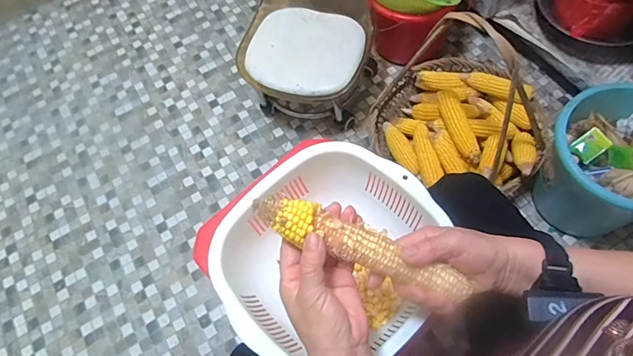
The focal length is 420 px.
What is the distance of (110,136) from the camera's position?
1297mm

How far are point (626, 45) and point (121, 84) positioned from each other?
1.43 m

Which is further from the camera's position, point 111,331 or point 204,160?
point 204,160

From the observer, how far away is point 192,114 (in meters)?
1.30

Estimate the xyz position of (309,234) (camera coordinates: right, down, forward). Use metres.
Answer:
(-0.005, 0.051, 0.374)

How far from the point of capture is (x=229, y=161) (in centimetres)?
121.7

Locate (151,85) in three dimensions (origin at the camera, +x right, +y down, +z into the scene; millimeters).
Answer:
(-516, -288, 1365)

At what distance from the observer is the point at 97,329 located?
41.34 inches

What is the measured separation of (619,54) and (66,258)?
1.53 meters

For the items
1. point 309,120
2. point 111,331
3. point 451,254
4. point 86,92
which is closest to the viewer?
point 451,254

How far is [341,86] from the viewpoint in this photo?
1.07 m

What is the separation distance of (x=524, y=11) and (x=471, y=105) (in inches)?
13.04

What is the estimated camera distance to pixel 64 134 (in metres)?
1.31

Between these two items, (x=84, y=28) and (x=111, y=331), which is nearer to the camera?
(x=111, y=331)

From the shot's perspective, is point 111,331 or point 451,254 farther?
point 111,331

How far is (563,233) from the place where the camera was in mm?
982

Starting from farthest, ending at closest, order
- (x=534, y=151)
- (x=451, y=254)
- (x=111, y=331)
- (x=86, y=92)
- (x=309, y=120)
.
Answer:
(x=86, y=92), (x=309, y=120), (x=111, y=331), (x=534, y=151), (x=451, y=254)

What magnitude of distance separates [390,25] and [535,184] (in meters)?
0.56

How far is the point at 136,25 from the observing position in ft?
4.86

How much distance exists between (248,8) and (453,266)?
1.30m

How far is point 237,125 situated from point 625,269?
106.2cm

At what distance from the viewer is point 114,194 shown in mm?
1214

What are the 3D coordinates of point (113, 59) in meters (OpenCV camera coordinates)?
(-0.653, -0.381, 1.419)
